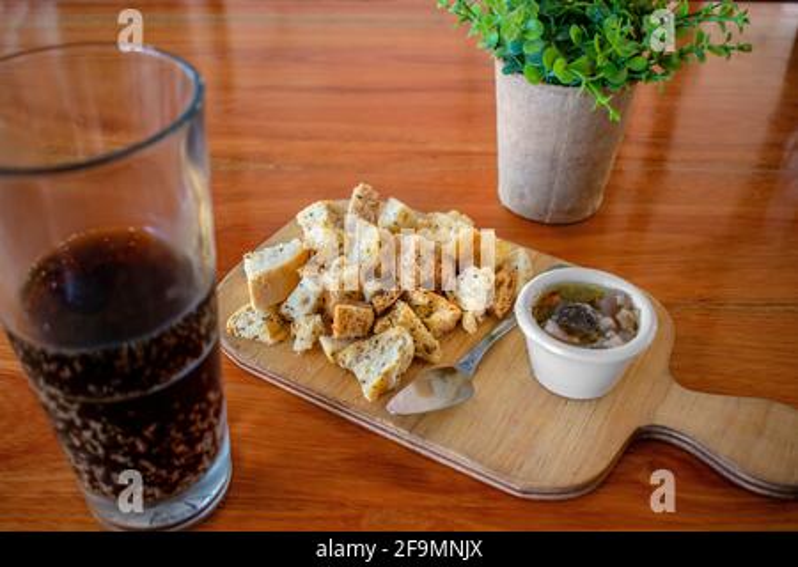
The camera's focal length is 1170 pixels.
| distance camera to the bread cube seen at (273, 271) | 21.8 inches |
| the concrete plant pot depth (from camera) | 24.3 inches |
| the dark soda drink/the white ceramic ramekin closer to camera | The dark soda drink |
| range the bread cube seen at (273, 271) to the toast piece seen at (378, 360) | 2.7 inches |
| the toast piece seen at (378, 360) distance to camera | 21.0 inches |
